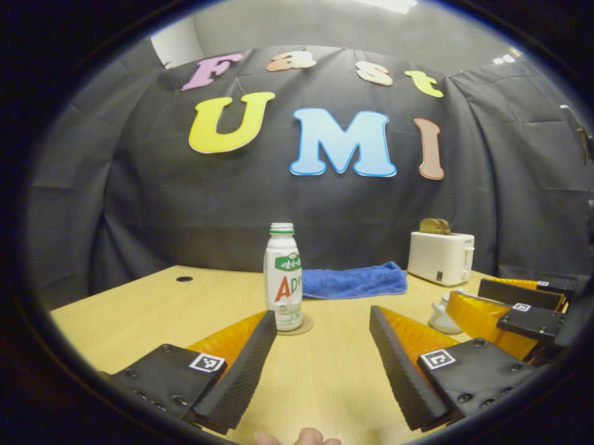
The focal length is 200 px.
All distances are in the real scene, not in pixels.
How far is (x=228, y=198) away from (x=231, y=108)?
426mm

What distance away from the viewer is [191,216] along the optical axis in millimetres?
644

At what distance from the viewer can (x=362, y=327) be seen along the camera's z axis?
283 mm

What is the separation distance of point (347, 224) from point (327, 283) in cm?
23.4

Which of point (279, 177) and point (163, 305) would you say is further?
point (279, 177)

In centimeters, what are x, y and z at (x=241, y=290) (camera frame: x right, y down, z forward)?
(-15.1, 20.5, 48.1)

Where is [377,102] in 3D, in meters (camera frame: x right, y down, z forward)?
(0.298, -0.541, 0.583)

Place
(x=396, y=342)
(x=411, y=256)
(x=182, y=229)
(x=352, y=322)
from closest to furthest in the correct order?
(x=396, y=342)
(x=352, y=322)
(x=411, y=256)
(x=182, y=229)

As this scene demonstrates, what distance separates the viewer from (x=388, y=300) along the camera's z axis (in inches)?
14.98

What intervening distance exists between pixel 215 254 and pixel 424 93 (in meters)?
1.191

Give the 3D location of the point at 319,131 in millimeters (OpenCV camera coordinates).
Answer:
(69, -348, 593)

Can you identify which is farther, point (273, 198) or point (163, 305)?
point (273, 198)

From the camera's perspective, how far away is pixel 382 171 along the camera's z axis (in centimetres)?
58.0

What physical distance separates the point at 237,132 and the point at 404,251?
0.761 meters

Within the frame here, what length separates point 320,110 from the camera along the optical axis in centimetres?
59.5

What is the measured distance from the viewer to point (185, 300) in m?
0.381

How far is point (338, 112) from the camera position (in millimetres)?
594

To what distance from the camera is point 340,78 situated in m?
0.594

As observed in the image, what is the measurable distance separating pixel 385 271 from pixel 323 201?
0.299 m

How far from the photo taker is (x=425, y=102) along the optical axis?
0.566 meters

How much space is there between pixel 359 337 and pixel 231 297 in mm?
314

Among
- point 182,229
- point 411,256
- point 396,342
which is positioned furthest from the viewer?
point 182,229

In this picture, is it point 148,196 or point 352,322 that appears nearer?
point 352,322
